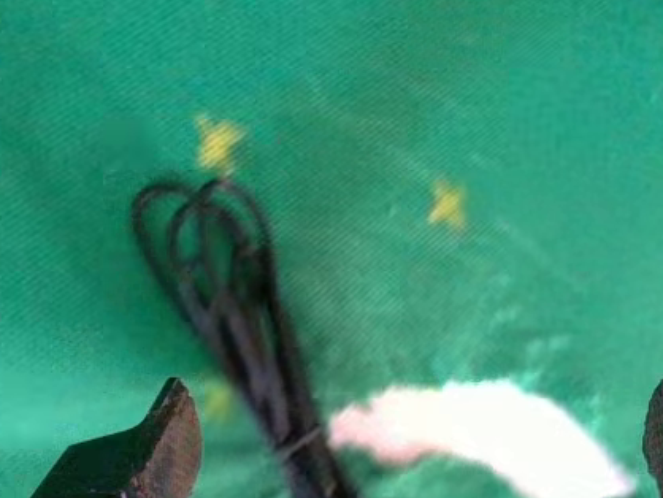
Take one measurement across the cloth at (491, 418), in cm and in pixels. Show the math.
Actual size ≈ 2.8 cm
Edge pixels: (479, 466), (502, 379)
Size in the image = √((502 − 479)² + (466 − 379)²) = 90 px
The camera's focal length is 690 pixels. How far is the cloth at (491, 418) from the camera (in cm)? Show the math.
Distance from the camera = focal length × actual size ÷ size in the image = 690 × 2.8 ÷ 90 = 21.5 cm
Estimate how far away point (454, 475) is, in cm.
21.1
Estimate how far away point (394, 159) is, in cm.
19.9
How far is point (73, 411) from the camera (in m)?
0.181
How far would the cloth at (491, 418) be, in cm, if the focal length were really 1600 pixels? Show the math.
Distance from the camera = focal length × actual size ÷ size in the image = 1600 × 2.8 ÷ 90 = 49.8 cm
